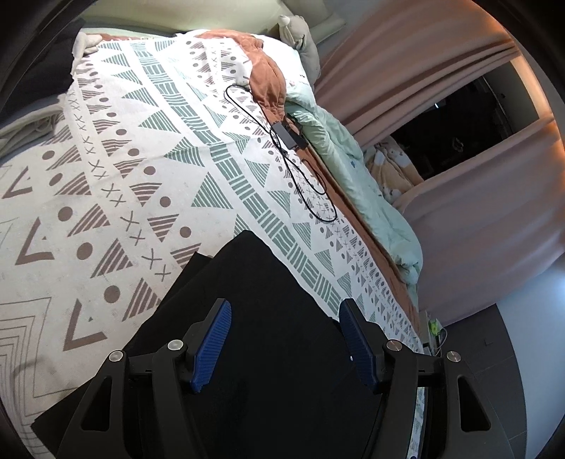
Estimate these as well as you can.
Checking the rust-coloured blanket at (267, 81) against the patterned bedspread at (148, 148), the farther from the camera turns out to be the rust-coloured blanket.
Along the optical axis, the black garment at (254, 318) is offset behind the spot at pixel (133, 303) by 82 mm.
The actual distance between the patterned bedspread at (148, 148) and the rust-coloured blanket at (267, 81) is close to 551 mm.
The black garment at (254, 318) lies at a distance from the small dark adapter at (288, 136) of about 539 mm.
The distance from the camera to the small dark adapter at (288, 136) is 589 mm.
